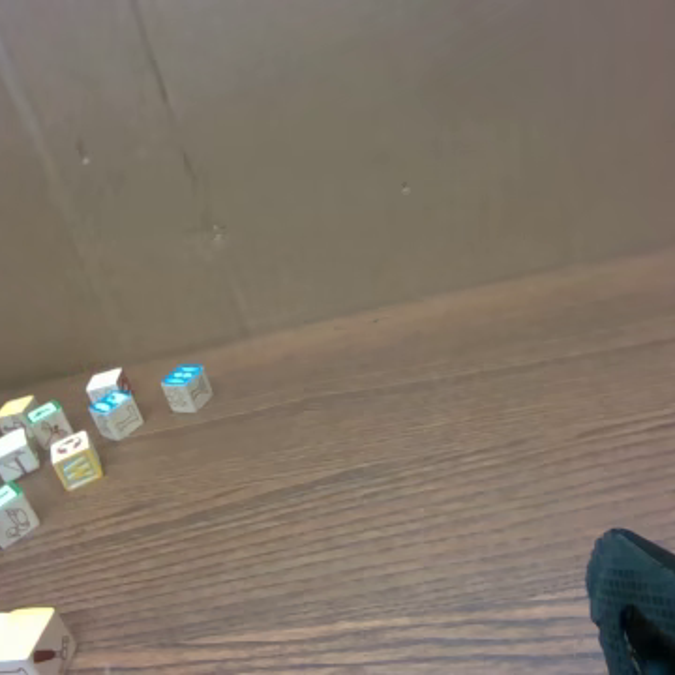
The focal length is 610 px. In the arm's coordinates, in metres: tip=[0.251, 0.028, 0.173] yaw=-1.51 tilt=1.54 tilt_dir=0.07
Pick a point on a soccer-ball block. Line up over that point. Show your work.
Soccer-ball block: at (184, 385)
Spot straight below the gripper: below the image
Gap right in the image ≈ -0.152 m
Gap up in the image ≈ 0.383 m
Image right, in the arm's axes = (cos(yaw), sin(yaw)) = (cos(-1.51), sin(-1.51)) = (0.061, -0.998)
Image up, in the arm's axes = (-sin(yaw), cos(yaw)) = (0.998, 0.061)
Move = gap right × image right + gap up × image up = -0.152 × (0.061, -0.998) + 0.383 × (0.998, 0.061) = (0.373, 0.175) m
Target = tip + move = (0.251, 0.028) + (0.373, 0.175) = (0.624, 0.203) m
Length of the move = √(0.373² + 0.175²) = 0.412 m
Lined up before moving (within 0.02 m)? 0.412 ≥ 0.02, so no
